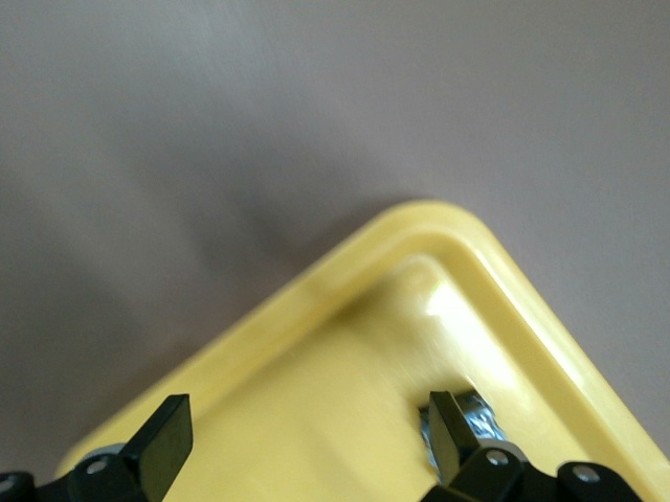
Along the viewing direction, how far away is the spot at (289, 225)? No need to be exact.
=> 9in.
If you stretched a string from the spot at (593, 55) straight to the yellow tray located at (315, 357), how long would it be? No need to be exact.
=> 8in.
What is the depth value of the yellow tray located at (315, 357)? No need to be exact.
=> 9in.
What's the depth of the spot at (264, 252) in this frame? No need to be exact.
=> 9in.
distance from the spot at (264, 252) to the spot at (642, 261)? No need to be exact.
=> 8in.
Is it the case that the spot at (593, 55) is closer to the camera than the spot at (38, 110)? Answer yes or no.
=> Yes.
